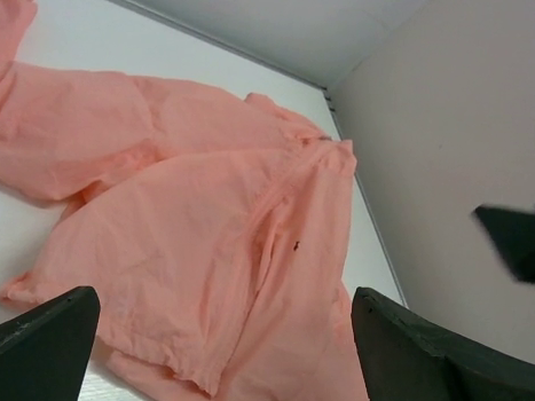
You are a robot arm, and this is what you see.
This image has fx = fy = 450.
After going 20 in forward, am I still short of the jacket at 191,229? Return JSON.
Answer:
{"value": false}
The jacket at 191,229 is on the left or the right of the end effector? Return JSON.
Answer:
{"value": "left"}
